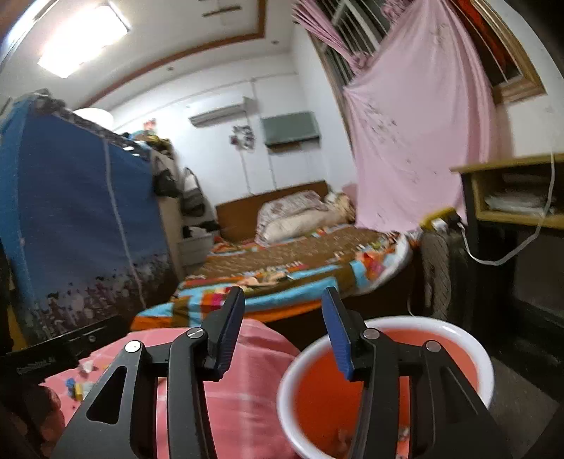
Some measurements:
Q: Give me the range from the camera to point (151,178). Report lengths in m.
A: About 1.76m from the camera.
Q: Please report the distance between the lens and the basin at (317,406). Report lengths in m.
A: Close to 0.24m.
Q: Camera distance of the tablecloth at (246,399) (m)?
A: Looks like 0.18m.
